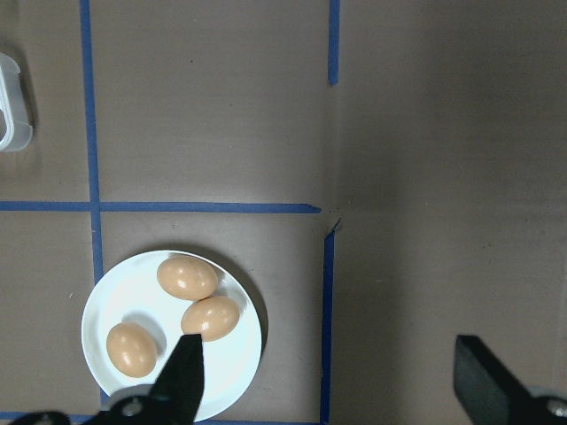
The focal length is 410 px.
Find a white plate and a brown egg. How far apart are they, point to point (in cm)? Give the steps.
White plate: at (128, 294), depth ≈ 42.2 cm
Brown egg: at (188, 278), depth ≈ 38.7 cm
Gap in the image plane ≈ 7.3 cm
Depth gap = 42.2 - 38.7 = 3.5 cm
Straight-line distance = sqrt(gap in the image plane^2 + depth gap^2) = sqrt(7.3^2 + 3.5^2) = 8.1 cm
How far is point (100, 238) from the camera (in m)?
0.42
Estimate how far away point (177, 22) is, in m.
0.39
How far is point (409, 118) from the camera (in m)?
0.39
